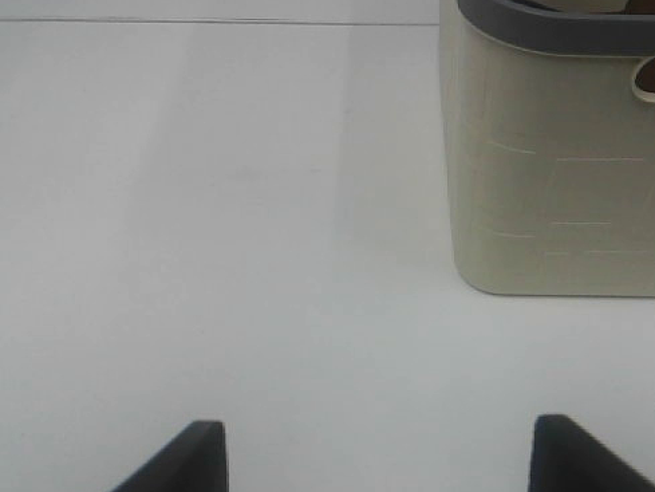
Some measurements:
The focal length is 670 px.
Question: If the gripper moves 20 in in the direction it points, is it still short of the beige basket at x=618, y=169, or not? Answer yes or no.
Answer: no

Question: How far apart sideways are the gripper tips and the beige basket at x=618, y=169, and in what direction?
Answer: 133 mm to the right or so.

